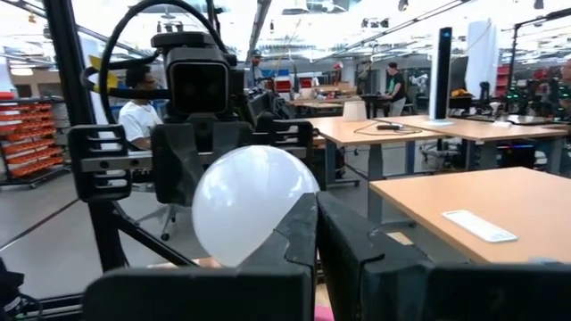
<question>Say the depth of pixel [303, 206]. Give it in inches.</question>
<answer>Around 3.5 in</answer>
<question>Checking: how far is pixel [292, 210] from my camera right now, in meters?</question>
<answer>Around 0.087 m</answer>
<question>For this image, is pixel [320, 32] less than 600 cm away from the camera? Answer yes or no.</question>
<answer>Yes</answer>
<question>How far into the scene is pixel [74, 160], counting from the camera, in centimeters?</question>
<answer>Around 20.0 cm</answer>
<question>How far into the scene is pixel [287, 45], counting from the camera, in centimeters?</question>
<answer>Around 468.6 cm</answer>
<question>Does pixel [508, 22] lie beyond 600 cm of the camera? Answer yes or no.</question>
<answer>No</answer>
